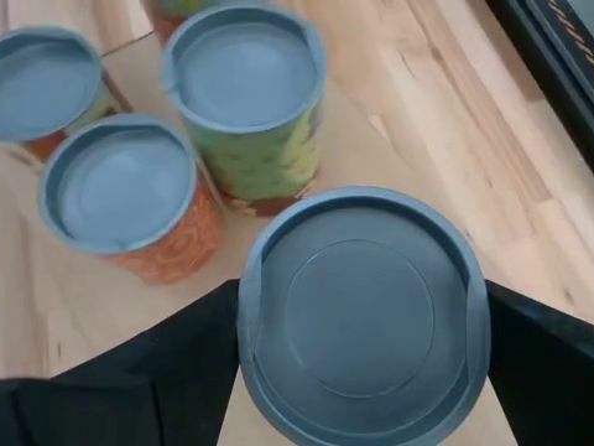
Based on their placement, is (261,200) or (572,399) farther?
(261,200)

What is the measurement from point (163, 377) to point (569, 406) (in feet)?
0.22

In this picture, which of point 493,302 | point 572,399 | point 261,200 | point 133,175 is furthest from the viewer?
point 261,200

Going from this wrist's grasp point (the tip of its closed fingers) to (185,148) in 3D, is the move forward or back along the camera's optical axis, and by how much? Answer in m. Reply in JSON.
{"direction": "forward", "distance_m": 0.073}

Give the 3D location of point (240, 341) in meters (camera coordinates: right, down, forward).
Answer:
(-0.013, 0.029, 0.098)

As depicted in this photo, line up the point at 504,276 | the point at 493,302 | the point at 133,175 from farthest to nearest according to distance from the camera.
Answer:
the point at 504,276, the point at 133,175, the point at 493,302

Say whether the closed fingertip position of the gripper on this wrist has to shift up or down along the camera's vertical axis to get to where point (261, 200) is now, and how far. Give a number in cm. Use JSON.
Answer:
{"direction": "up", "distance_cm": 3.1}

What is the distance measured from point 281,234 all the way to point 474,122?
0.829 feet

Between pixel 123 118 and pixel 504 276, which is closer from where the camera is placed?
pixel 123 118

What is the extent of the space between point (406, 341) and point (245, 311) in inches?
1.70

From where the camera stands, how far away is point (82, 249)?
165 millimetres

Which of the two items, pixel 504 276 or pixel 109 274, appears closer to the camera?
pixel 109 274

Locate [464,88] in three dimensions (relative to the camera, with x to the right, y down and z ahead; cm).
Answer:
(13.6, -10.9, 31.5)

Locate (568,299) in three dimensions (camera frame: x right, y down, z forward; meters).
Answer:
(0.181, 0.051, 0.253)

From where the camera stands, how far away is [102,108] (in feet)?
0.65

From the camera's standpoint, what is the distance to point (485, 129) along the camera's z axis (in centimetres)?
30.1

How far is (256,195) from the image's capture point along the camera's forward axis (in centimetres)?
20.0

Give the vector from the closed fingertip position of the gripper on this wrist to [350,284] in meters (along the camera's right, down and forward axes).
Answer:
(-0.003, -0.002, 0.001)

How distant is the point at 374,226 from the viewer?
112mm

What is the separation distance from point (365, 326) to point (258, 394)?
1.28 inches

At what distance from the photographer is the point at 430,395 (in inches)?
4.00

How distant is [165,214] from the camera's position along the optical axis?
0.17 meters

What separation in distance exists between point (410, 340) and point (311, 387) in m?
0.03

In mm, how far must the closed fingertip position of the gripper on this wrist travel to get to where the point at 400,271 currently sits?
12

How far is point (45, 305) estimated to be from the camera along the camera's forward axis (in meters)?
0.26

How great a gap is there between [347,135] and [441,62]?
138mm

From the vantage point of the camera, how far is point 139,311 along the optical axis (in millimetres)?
212
